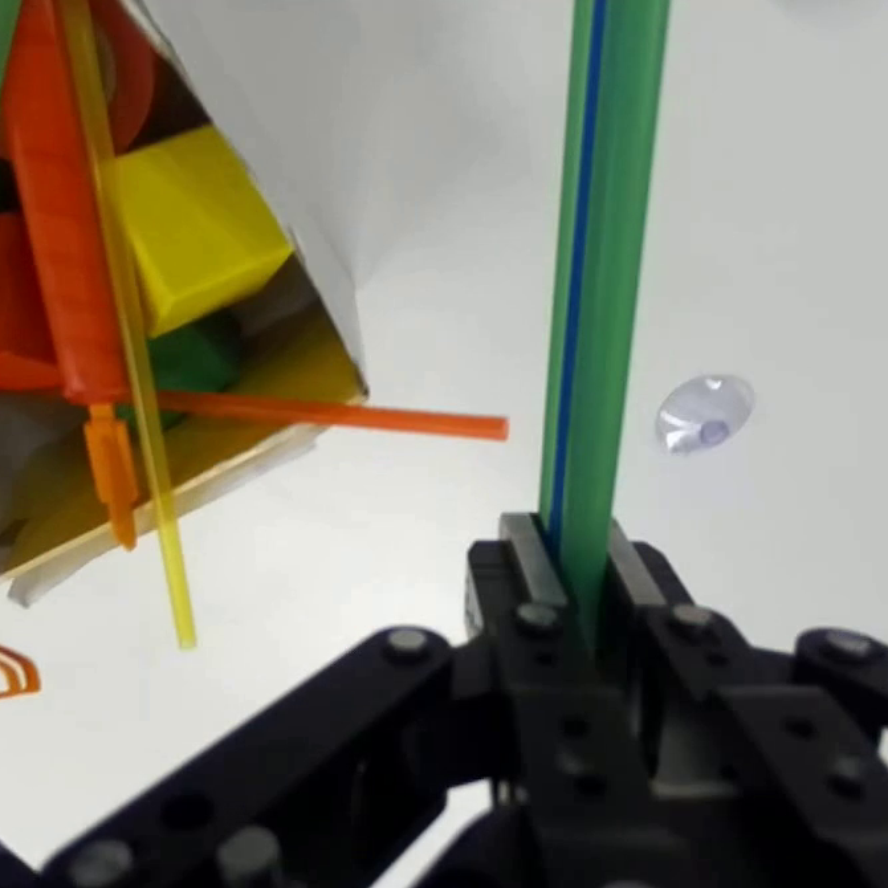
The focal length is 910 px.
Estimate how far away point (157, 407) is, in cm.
31.8
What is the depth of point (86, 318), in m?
0.293
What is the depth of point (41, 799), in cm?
57.2
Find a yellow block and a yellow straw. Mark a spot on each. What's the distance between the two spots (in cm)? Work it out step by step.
Yellow block: at (196, 228), depth: about 29.5 cm
Yellow straw: at (166, 532), depth: about 33.2 cm
Difference across the image: about 10.3 cm
Depth difference = 33.2 - 29.5 = 3.7 cm
Straight-line distance = sqrt(difference across the image^2 + depth difference^2) = sqrt(10.3^2 + 3.7^2) = 10.9 cm
